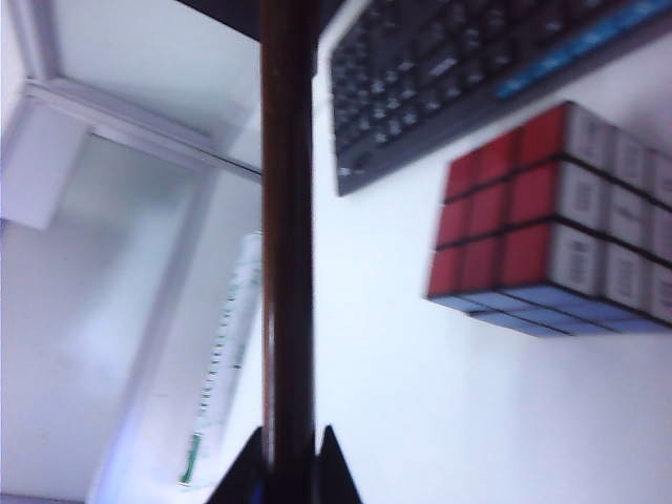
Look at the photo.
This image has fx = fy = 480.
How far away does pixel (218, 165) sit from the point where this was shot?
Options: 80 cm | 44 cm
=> 80 cm
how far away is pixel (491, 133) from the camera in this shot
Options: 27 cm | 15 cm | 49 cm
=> 27 cm
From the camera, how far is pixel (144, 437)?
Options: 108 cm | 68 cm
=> 68 cm
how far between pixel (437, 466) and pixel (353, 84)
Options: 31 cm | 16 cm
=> 31 cm
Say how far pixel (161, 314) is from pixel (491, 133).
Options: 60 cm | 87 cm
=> 60 cm
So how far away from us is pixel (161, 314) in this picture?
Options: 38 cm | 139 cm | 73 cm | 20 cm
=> 73 cm
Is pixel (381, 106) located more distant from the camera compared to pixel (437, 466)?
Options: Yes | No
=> Yes
